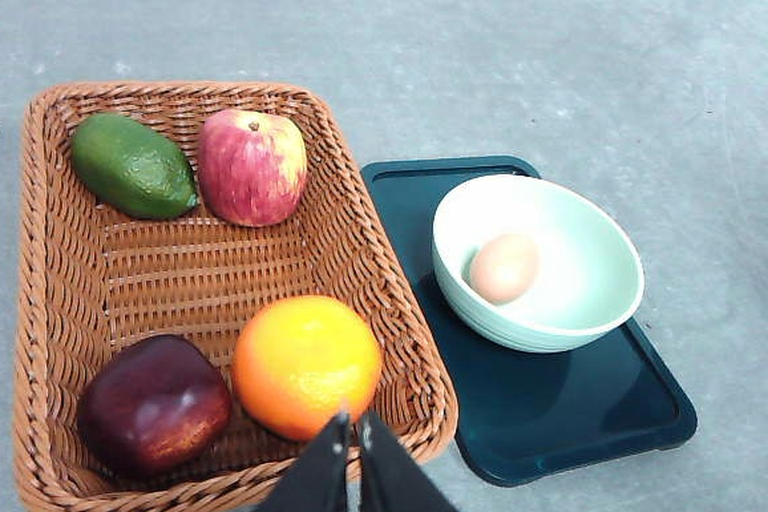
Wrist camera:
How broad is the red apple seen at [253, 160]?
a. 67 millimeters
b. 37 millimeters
a. 67 millimeters
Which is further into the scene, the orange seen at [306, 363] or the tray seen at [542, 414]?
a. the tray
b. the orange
a. the tray
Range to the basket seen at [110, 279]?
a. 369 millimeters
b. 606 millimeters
a. 369 millimeters
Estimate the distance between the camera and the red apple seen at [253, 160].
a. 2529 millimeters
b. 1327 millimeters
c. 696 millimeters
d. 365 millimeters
d. 365 millimeters
